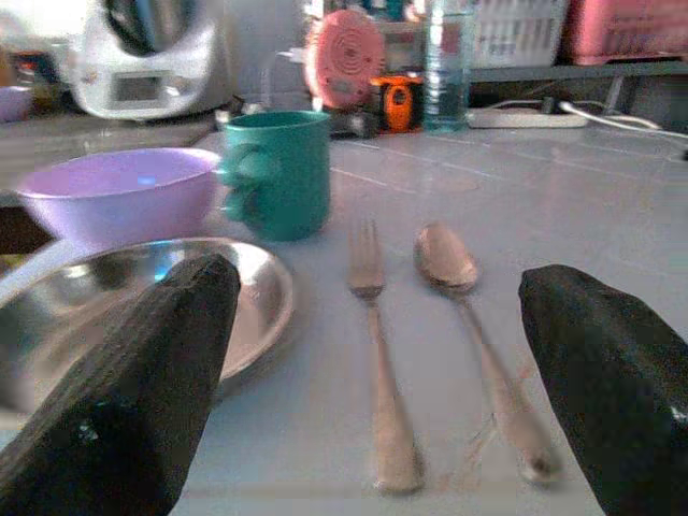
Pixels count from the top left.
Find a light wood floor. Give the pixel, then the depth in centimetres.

not visible

Determine the distance from the spoon at (457, 274) to the surface at (317, 412). Use centimetres.

13.0 cm

Locate the fork and estimate the distance from the camera (centimetres).

(373, 324), 24.7 cm

